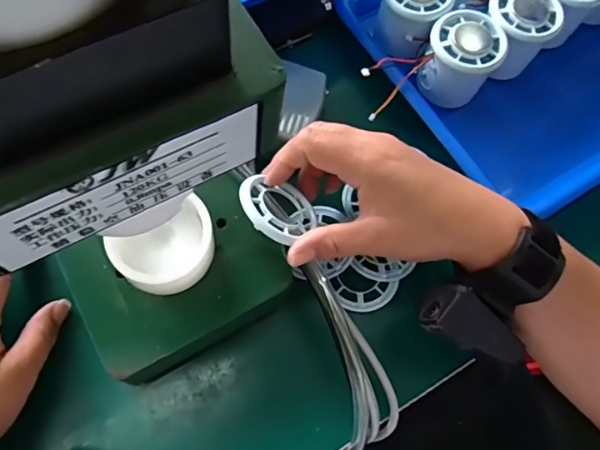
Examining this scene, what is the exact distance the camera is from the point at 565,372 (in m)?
0.339

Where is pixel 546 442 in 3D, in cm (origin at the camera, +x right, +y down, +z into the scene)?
(24.5, 21.7, 52.1)

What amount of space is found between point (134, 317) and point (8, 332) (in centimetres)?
9.1

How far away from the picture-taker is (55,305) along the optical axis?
324 millimetres

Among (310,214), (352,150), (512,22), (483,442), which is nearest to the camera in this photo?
(352,150)

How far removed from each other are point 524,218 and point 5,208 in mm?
277

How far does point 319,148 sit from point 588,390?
243mm

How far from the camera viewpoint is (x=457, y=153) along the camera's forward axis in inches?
14.69

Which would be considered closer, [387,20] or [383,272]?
[383,272]

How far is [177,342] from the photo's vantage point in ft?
0.977

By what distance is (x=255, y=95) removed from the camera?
0.125m

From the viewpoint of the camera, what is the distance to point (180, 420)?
317mm

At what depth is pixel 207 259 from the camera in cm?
30.3

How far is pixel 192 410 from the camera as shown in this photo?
320 millimetres

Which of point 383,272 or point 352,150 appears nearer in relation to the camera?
point 352,150

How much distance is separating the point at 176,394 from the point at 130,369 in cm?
4.9

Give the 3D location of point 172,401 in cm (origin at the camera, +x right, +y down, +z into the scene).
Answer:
(-8.4, 11.4, 32.3)

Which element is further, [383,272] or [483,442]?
[483,442]

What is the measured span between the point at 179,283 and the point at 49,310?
3.90 inches

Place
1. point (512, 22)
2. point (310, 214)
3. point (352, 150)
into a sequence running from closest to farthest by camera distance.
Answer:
1. point (352, 150)
2. point (310, 214)
3. point (512, 22)

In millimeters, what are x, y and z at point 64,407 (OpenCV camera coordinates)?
(-164, 126, 343)

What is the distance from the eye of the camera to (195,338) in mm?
300

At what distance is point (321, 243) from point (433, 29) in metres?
0.202
